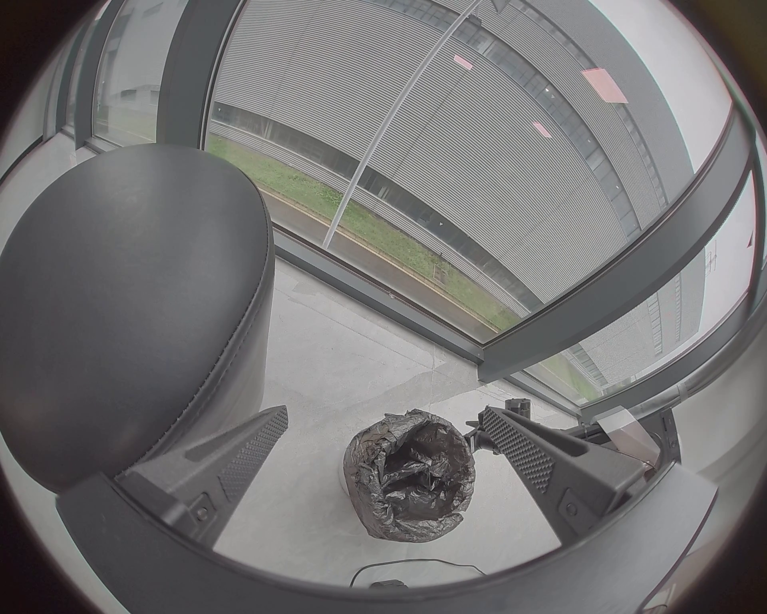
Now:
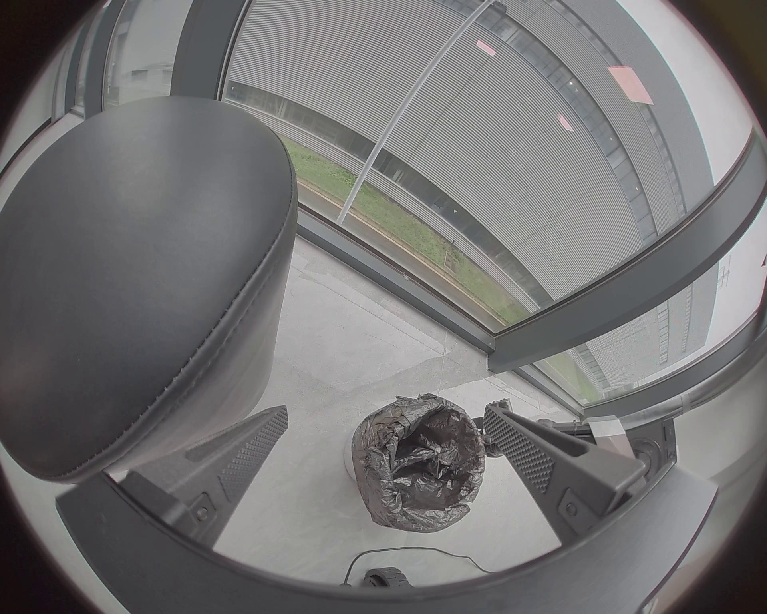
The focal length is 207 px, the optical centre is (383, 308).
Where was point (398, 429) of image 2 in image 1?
[385, 445]
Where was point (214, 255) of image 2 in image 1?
[206, 313]
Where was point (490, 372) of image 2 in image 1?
[481, 382]
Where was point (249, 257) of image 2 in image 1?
[234, 312]
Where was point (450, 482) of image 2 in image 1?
[443, 493]
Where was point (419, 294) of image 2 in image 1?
[405, 311]
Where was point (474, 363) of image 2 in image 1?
[464, 375]
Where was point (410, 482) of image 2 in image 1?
[404, 495]
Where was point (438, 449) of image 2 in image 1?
[428, 461]
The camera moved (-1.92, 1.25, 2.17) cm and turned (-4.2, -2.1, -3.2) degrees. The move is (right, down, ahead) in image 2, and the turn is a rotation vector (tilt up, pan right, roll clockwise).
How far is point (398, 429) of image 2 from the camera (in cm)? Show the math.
Match in image 1: (385, 445)
Lens distortion: too large to triangulate
Estimated depth ~ 27.8 cm
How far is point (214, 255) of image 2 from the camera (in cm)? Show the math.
Match in image 1: (206, 313)
Lens distortion: too large to triangulate
Estimated depth ~ 6.6 cm
